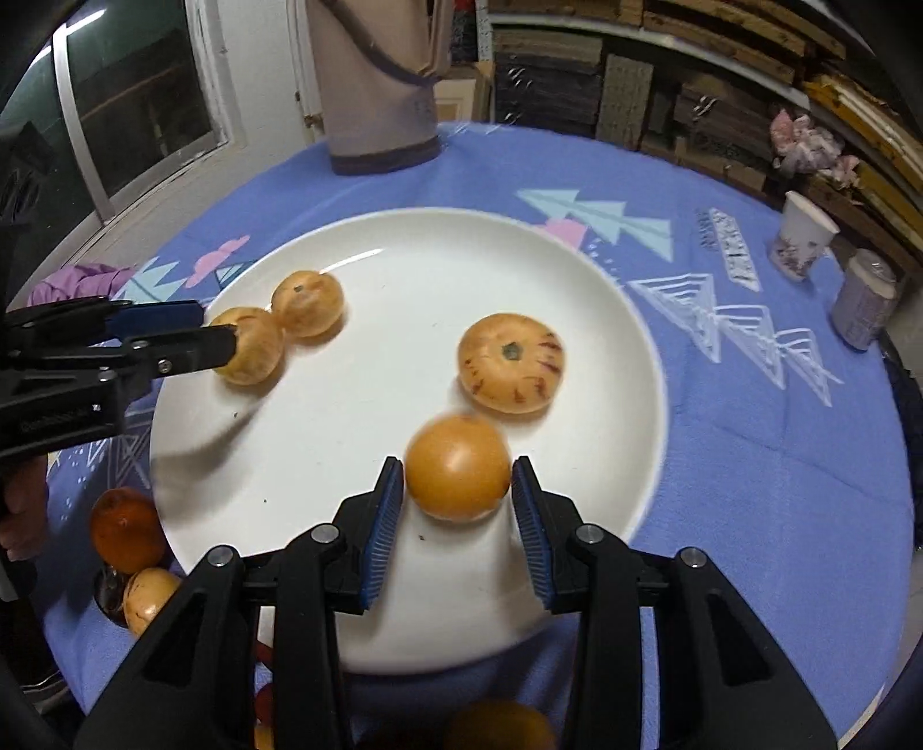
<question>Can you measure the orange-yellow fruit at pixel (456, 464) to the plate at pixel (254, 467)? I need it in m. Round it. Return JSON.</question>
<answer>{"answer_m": 0.11}</answer>
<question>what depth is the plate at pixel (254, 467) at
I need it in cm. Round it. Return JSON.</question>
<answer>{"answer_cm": 15}</answer>
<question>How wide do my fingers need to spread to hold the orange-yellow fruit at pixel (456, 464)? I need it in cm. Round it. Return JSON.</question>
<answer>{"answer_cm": 3}</answer>
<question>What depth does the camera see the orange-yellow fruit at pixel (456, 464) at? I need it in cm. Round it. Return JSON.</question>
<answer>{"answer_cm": 10}</answer>
